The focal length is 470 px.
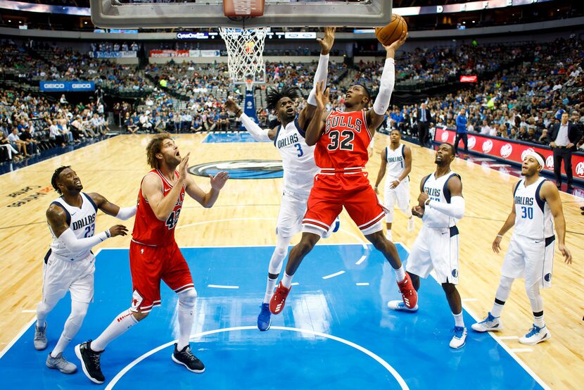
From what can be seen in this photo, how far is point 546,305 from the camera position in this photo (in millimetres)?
5363

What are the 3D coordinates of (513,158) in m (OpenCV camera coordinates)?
(7.12, -1.17, 15.17)

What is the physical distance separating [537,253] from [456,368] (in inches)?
51.6

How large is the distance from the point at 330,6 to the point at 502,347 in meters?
3.55

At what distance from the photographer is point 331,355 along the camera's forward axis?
429cm

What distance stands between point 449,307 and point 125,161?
543 inches

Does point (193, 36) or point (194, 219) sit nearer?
point (194, 219)

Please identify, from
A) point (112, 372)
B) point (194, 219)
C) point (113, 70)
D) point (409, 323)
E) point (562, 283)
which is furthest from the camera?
point (113, 70)

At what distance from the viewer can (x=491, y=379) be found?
3.89 meters

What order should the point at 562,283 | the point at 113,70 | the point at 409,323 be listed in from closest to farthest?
the point at 409,323
the point at 562,283
the point at 113,70

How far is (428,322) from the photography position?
492 centimetres

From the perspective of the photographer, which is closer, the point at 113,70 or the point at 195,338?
the point at 195,338

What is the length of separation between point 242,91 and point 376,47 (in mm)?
16155

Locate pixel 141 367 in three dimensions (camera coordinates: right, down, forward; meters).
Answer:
(-1.30, 1.50, 4.08)

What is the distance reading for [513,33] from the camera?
117 feet

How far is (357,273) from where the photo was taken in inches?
246

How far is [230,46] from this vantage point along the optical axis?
38.1 feet

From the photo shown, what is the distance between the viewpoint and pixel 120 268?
253 inches

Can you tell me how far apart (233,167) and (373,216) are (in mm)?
10710

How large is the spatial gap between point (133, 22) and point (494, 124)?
57.2 ft

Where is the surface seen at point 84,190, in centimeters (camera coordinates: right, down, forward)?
(-503, -11, 1144)

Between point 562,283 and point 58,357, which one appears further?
point 562,283

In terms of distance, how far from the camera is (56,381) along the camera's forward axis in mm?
3857
